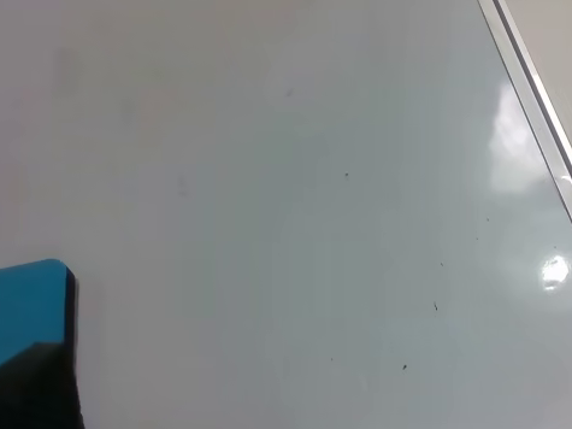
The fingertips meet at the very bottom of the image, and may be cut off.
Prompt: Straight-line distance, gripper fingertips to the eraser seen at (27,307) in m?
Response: 0.328

